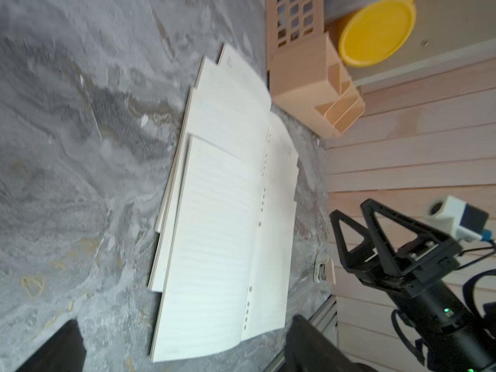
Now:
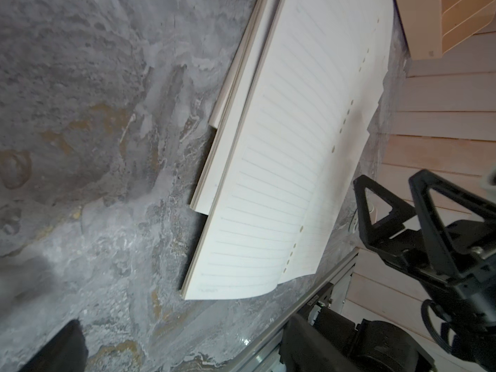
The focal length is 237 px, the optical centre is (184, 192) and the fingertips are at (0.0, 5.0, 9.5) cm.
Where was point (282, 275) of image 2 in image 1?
[243, 331]
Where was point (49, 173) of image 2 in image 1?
[54, 284]
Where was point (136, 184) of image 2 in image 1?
[107, 280]
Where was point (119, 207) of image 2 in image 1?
[97, 297]
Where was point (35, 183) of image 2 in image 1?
[46, 292]
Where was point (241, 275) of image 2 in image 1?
[201, 334]
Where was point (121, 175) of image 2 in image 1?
[97, 276]
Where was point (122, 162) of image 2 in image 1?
[97, 268]
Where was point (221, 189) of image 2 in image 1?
[169, 272]
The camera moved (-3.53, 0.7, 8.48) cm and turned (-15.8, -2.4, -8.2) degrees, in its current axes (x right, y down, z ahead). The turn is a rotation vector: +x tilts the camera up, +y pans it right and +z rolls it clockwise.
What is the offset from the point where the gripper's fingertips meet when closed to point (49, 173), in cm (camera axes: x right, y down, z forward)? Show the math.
Match in image 1: (54, 284)
Lens distortion: small, but non-square pixels can throw off triangulation
Estimated depth ≈ 9.6 cm
Right of the camera = (x - centre x) × depth / focal length = (49 - 184) × 9.6 / 237 = -5.5 cm
Down from the camera = (y - centre y) × depth / focal length = (173 - 192) × 9.6 / 237 = -0.8 cm
From the fingertips = (right, down, depth) - fingertips = (-5.5, -0.8, 9.6) - (0.0, 5.0, 9.5) = (-5.5, -5.8, 0.1) cm
Would closing now pinch that exact spot? no
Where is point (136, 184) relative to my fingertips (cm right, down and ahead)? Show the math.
Match in image 1: (107, 280)
Lens distortion: small
Without the rotation = (107, 280) rotated by (15.8, 2.4, 8.2) degrees = (115, 200)
Shift in x = 115 - 136 = -21 px
Pixels from centre = 115 - 184 = -69 px
Depth = (focal length × move right - pixels from centre × move ahead) / shift = (237 × (-3.53) - (-69) × 8.48) / (-21) = (-836.61 - (-585.12)) / (-21) = -251.49 / (-21) = 12.0 cm
Right of the camera = (x - centre x) × depth / focal length = (136 - 184) × 12.0 / 237 = -2.4 cm
Down from the camera = (y - centre y) × depth / focal length = (184 - 192) × 12.0 / 237 = -0.4 cm
From the fingertips = (right, down, depth) - fingertips = (-2.4, -0.4, 12.0) - (0.0, 5.0, 9.5) = (-2.4, -5.4, 2.5) cm
Would closing now pinch that exact spot? no
